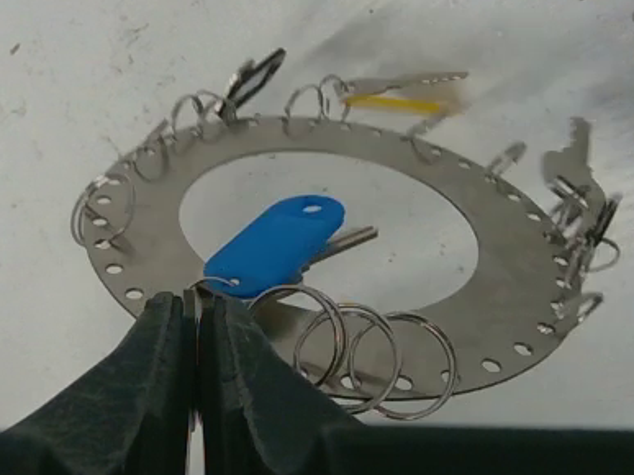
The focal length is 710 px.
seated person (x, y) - not found
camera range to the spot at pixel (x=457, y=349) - 0.19m
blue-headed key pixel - (x=276, y=246)
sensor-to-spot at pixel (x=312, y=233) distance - 0.18m
